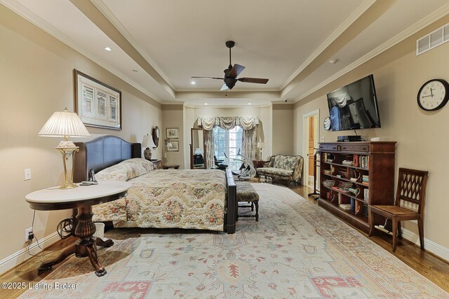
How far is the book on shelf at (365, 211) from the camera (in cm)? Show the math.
Endpoints: (364, 204), (364, 217)
Actual size ≈ 21.0 cm
Size in pixels = 217 − 204 = 13 px
Focal length ≈ 210 px
Distance = focal length × actual size ÷ size in pixels = 210 × 21.0 ÷ 13 = 339.2 cm
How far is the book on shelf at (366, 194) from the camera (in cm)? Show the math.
Endpoints: (366, 188), (366, 203)
Actual size ≈ 22.5 cm
Size in pixels = 203 − 188 = 15 px
Distance = focal length × actual size ÷ size in pixels = 210 × 22.5 ÷ 15 = 315.0 cm
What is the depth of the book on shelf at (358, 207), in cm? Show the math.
Endpoints: (357, 200), (356, 214)
Actual size ≈ 23.6 cm
Size in pixels = √((357 − 356)² + (214 − 200)²) = 14 px
Distance = focal length × actual size ÷ size in pixels = 210 × 23.6 ÷ 14 = 354.0 cm
